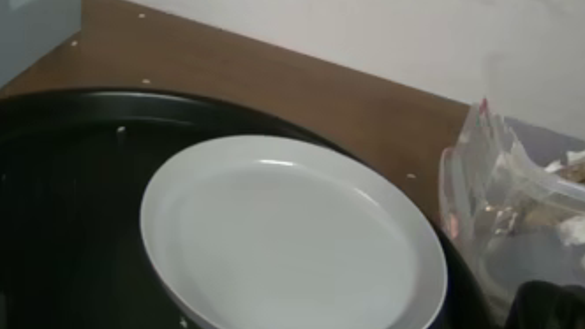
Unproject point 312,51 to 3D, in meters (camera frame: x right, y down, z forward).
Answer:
(0.022, -0.126, 0.631)

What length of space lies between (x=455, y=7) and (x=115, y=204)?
403mm

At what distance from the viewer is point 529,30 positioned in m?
0.58

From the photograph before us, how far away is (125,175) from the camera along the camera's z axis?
0.38 metres

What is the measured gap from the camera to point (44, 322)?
278mm

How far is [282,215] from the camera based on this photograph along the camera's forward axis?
15.17 inches

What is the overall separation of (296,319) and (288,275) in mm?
32

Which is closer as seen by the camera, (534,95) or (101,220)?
(101,220)

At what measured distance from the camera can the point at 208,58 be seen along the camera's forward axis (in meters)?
0.56

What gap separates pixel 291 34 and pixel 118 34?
186mm

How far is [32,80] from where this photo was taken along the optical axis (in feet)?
1.48

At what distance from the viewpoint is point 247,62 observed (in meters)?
0.58

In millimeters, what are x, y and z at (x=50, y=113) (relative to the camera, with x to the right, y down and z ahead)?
(-174, -37, 403)

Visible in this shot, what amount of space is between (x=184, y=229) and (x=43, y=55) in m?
0.24

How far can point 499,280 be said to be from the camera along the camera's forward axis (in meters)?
0.36

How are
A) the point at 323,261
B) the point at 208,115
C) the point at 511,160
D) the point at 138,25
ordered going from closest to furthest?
the point at 511,160, the point at 323,261, the point at 208,115, the point at 138,25

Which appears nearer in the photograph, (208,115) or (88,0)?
(208,115)

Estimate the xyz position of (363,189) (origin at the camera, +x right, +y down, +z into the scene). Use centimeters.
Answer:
(5.1, 1.7, 41.5)

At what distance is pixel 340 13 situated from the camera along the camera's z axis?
601 mm

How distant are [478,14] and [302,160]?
0.28 m

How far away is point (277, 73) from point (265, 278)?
0.29m

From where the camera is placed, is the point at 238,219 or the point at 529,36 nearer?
the point at 238,219

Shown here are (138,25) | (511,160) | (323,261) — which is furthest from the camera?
(138,25)
